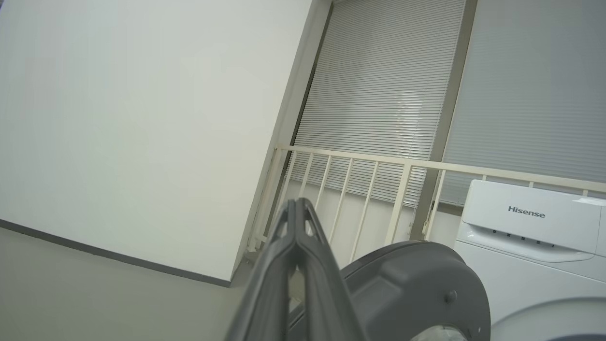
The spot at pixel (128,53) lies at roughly 108.1 cm from the camera.
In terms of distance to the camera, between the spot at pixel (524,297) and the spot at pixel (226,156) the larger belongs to the spot at pixel (226,156).
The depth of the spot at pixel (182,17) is 113.9 cm.
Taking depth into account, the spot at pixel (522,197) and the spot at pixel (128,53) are 151.7 cm apart.
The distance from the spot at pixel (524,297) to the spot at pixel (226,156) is 117.2 cm.
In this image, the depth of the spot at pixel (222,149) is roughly 122.1 cm.
